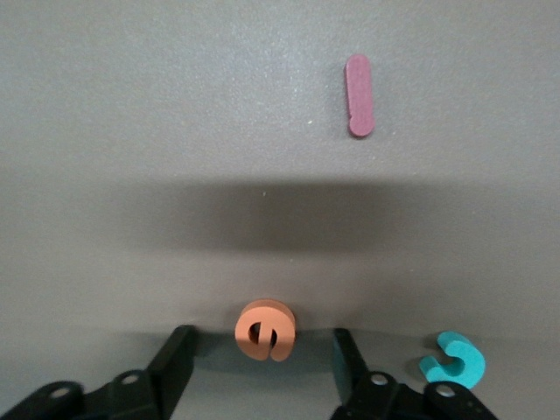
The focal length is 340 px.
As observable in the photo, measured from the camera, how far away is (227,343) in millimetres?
152

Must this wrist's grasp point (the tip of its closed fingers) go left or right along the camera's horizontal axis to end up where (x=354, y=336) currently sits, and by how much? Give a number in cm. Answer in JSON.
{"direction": "right", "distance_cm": 4.2}

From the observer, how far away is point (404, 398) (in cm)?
10.8

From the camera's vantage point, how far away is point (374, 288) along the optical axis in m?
0.144

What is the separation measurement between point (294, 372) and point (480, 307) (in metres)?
0.086

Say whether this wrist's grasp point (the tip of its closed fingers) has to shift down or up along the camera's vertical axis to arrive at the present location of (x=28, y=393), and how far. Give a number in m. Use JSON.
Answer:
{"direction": "down", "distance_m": 0.024}

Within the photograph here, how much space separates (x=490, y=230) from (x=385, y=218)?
0.142ft

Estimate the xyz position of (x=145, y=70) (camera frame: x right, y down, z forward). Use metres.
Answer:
(-0.053, -0.056, 0.131)

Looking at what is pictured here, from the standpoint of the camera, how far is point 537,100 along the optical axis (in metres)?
0.127

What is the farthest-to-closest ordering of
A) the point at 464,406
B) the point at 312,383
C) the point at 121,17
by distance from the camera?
1. the point at 312,383
2. the point at 121,17
3. the point at 464,406

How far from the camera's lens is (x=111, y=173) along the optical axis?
14.0 centimetres

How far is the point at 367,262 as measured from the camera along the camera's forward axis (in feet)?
0.466

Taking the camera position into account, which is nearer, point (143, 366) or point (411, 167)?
point (411, 167)

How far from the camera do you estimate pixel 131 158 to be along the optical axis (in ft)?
0.454

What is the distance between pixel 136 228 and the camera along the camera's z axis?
0.471 ft

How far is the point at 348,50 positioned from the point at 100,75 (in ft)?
0.319

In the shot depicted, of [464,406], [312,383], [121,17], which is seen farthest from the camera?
[312,383]

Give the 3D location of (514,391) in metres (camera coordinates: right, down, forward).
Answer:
(0.103, 0.079, 0.150)

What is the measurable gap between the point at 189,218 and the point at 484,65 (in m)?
0.129

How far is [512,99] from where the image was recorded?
128 millimetres

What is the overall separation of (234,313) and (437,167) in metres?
0.105

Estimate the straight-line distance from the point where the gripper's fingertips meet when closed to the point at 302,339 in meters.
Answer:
0.024

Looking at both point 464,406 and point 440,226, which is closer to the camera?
point 464,406

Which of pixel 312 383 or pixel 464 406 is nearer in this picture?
pixel 464 406

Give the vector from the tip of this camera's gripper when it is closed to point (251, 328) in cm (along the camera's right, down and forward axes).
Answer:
(-0.3, -1.2, -1.5)

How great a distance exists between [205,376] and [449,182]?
0.447 ft

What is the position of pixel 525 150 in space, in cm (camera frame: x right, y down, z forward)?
(9.4, -2.5, 13.1)
